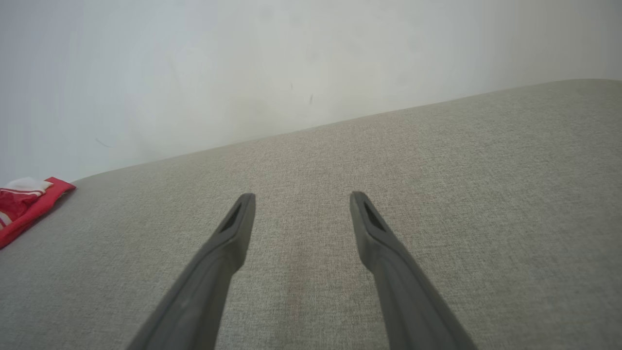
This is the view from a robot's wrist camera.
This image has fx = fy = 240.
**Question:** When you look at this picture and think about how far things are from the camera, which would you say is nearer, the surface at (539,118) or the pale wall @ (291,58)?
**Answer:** the surface at (539,118)

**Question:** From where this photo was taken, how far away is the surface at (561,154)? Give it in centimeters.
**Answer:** approximately 17.7 cm

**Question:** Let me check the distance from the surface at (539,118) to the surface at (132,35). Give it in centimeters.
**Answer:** approximately 64.3 cm

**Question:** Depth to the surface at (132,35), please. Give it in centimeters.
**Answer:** approximately 44.2 cm

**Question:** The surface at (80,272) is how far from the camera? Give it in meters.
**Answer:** approximately 0.201 m

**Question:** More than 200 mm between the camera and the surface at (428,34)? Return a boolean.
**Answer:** true

